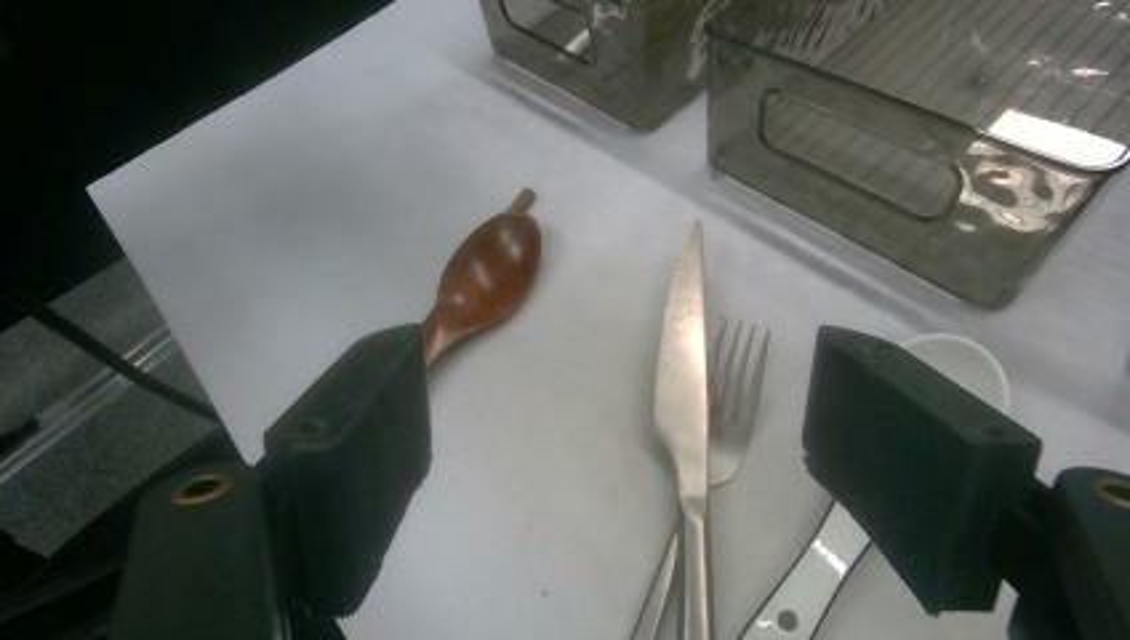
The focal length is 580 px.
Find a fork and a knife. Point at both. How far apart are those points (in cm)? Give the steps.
Fork: at (736, 382), depth ≈ 23.7 cm
Knife: at (680, 369), depth ≈ 22.7 cm
Offset in the image plane ≈ 2.6 cm
Depth offset = 23.7 - 22.7 = 1.0 cm
Straight-line distance = √(offset in the image plane² + depth offset²) = √(2.6² + 1.0²) = 2.8 cm
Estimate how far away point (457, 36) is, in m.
0.42
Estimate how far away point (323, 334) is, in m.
0.29
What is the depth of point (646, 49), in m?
0.29
